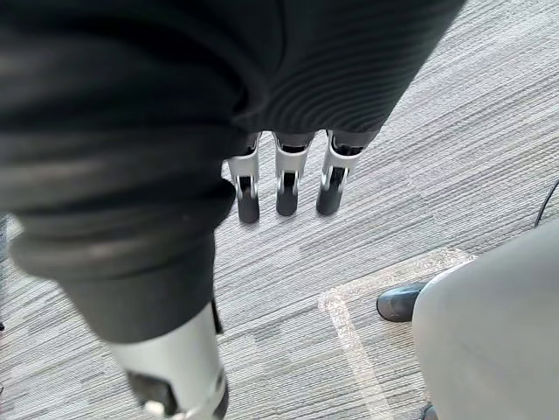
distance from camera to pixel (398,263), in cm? 52.6 centimetres
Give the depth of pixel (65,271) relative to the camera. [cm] 5.1 centimetres
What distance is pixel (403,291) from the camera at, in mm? 483 millimetres
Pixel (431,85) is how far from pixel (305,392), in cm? 69.8 centimetres
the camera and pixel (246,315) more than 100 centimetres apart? no
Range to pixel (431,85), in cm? 54.7 centimetres
